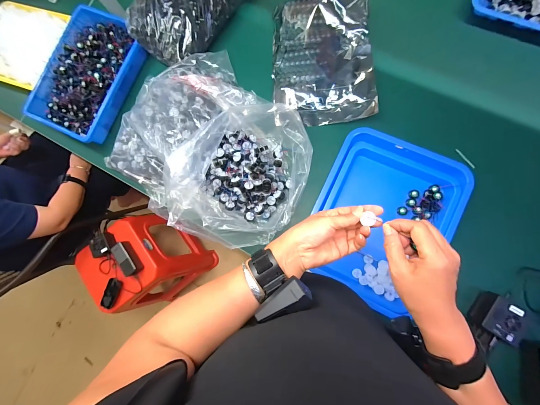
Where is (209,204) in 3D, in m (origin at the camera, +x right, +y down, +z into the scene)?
(-0.146, 0.004, 0.571)

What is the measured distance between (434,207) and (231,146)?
49.0 cm

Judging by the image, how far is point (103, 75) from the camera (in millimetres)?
673

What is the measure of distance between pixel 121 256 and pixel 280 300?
84.8cm

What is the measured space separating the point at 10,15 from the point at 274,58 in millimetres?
917

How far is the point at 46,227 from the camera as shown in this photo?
2.640 ft

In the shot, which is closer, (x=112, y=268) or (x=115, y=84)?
(x=115, y=84)

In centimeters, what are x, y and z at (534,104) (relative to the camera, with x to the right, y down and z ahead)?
(73.6, -27.3, 65.5)

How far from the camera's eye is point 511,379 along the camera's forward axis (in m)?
0.507

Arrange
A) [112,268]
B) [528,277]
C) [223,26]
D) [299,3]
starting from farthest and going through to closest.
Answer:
[112,268] > [223,26] > [299,3] > [528,277]

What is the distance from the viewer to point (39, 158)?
1.002m

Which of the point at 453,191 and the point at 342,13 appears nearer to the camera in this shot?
the point at 453,191

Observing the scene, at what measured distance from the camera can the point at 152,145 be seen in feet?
1.704

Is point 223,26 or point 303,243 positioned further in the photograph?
point 223,26

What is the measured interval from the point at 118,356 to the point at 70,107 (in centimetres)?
77.8

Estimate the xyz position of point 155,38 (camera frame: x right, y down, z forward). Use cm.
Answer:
(-30.9, -44.3, 63.6)

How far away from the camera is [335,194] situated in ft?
1.857

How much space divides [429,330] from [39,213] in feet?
3.562

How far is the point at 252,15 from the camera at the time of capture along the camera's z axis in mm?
722

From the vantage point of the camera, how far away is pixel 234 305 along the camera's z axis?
0.297 meters

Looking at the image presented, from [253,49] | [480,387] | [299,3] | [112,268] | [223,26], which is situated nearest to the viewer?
[480,387]

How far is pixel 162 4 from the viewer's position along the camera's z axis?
0.608m

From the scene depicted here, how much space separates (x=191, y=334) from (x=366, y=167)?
1.732ft
